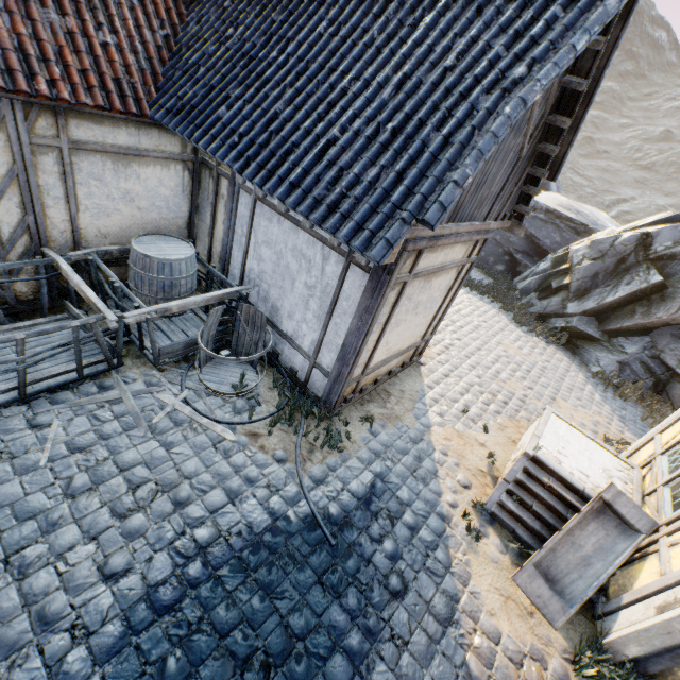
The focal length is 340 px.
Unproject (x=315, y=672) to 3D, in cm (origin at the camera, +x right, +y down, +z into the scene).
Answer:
(-22, 294, 301)

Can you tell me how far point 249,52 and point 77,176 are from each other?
289 cm

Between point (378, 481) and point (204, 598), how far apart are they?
2.43m

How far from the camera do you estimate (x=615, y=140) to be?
5119 cm

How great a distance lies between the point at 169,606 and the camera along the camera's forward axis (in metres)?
3.05

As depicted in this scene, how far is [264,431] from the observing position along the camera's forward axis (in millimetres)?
4805

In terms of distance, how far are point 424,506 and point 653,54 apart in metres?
105

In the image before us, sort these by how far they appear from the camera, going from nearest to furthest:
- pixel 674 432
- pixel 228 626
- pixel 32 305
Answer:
pixel 228 626 < pixel 32 305 < pixel 674 432

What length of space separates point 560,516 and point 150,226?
7746 millimetres

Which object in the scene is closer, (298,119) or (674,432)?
(298,119)

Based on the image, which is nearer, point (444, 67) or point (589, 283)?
point (444, 67)

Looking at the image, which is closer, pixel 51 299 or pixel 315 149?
pixel 315 149

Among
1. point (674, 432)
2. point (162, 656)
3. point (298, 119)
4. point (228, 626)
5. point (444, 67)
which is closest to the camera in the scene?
point (162, 656)

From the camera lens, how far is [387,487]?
15.5 feet

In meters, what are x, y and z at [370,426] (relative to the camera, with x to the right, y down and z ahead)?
(0.48, 1.39, 5.45)

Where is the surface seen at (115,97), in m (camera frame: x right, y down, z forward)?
(-2.92, -3.15, 4.42)

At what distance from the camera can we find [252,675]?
9.43 ft

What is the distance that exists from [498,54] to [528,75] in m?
0.41

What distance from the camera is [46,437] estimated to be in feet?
12.7

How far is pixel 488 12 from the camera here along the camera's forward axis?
11.2 feet

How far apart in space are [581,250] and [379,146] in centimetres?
1108

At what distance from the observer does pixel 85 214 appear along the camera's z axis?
502 cm

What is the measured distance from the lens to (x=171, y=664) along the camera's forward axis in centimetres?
278
